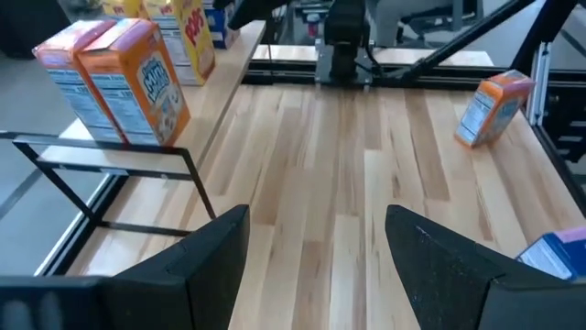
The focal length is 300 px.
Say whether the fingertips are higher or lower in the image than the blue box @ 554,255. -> In the image, the fingertips appear higher than the blue box @ 554,255.
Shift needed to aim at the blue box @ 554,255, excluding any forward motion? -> Move 235 millimetres to the right and 117 millimetres down.
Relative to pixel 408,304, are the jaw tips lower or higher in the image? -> In the image, the jaw tips appear higher than pixel 408,304.
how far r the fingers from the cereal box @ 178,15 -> About 360 millimetres.
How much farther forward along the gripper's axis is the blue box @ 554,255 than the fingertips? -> 137 millimetres ahead.
